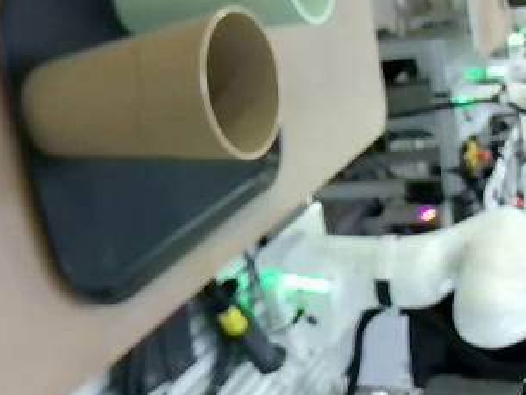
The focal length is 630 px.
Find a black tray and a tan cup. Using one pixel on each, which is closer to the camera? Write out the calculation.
Black tray: pixel (121, 218), depth ≈ 48.0 cm
Tan cup: pixel (183, 92), depth ≈ 31.6 cm
Comparison: 31.6 < 48.0
Closer: tan cup
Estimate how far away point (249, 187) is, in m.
0.643
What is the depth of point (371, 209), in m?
3.132
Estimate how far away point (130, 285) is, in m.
0.472
